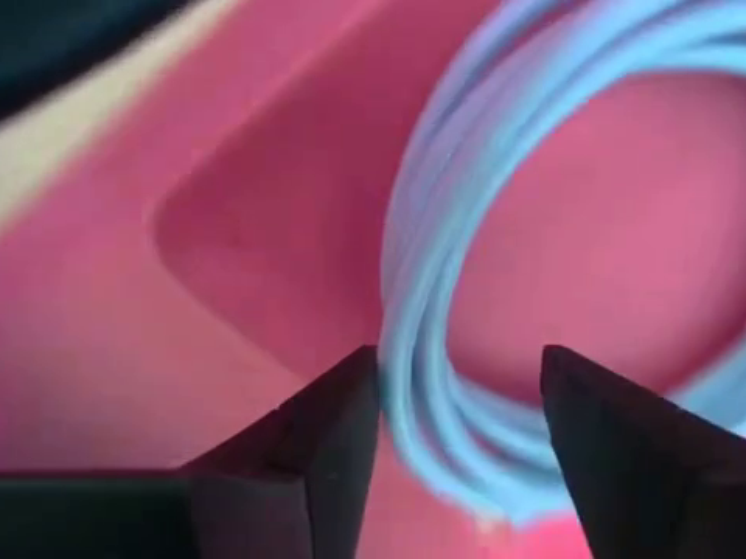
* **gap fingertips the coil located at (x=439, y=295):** 0.02 m
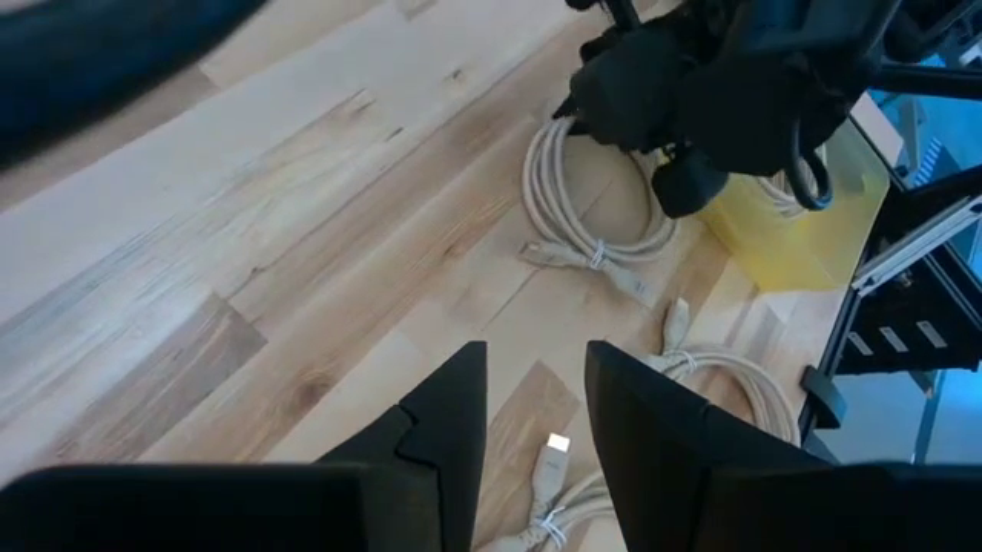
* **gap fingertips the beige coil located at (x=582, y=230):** 0.29 m
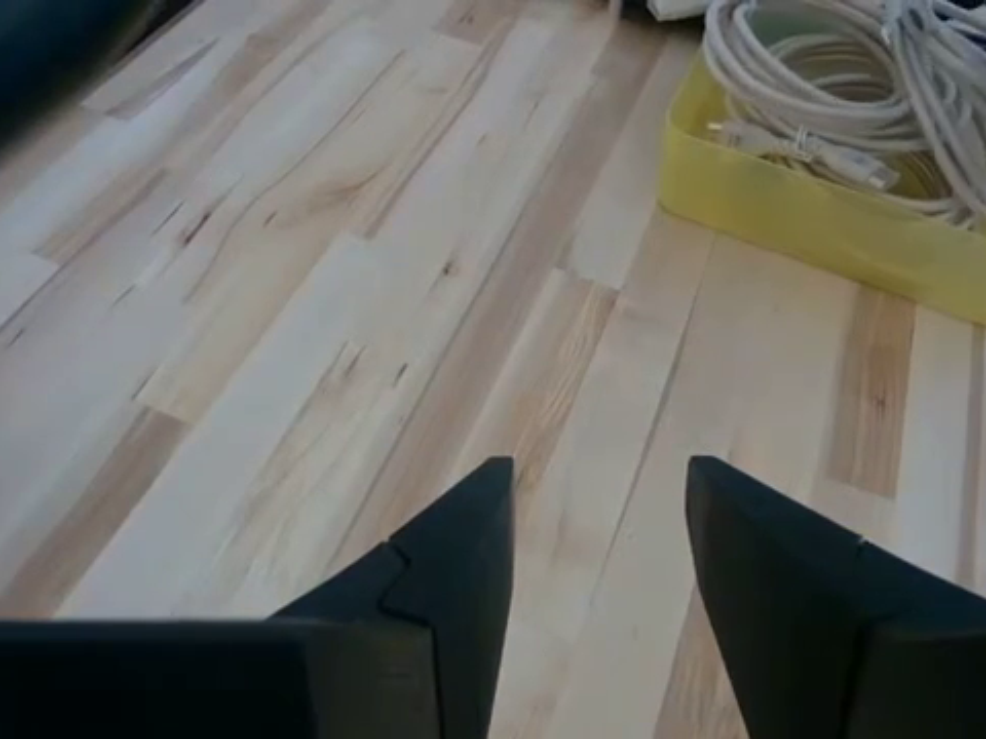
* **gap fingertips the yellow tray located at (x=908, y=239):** 0.36 m
